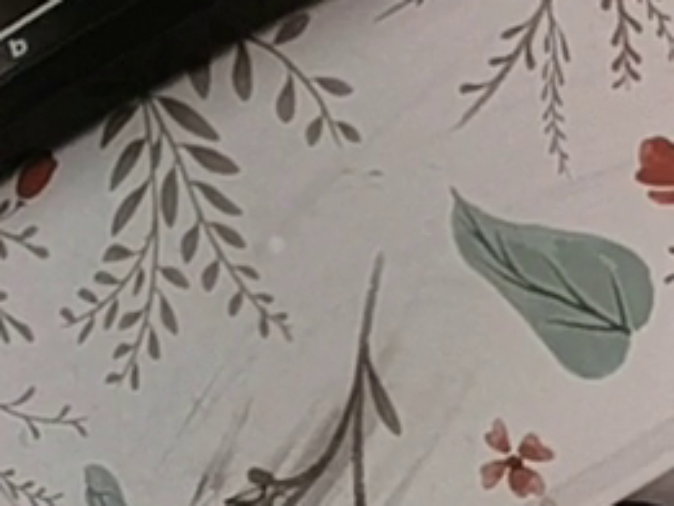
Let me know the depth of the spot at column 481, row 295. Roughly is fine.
13 cm
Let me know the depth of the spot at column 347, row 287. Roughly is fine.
13 cm
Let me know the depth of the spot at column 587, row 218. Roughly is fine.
13 cm
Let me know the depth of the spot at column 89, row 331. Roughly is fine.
14 cm
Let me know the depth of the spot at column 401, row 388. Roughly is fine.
13 cm
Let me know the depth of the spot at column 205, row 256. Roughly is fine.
14 cm
